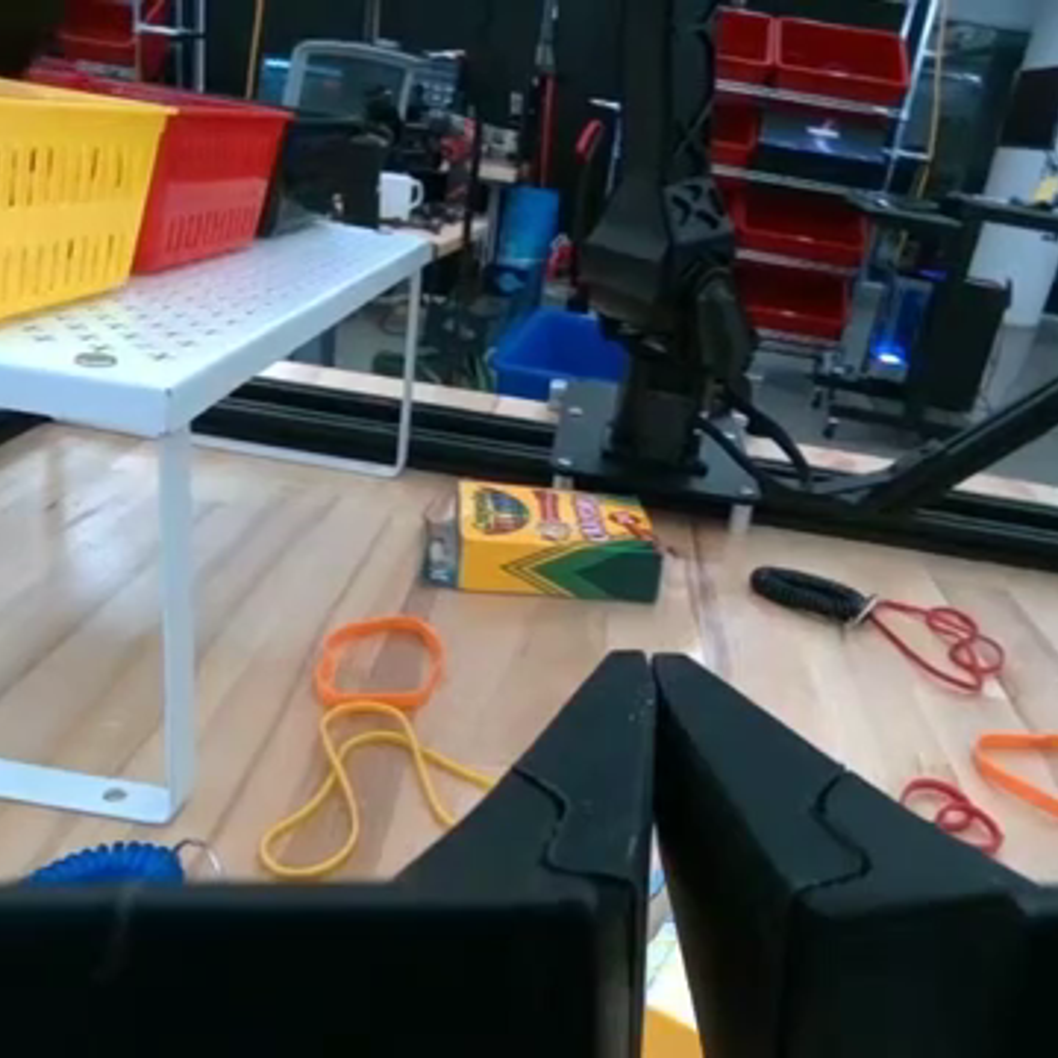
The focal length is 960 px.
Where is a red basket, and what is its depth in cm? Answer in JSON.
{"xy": [836, 60], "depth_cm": 358.2}
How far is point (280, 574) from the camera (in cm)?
43.4
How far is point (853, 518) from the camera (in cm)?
57.3
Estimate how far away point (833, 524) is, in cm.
57.4
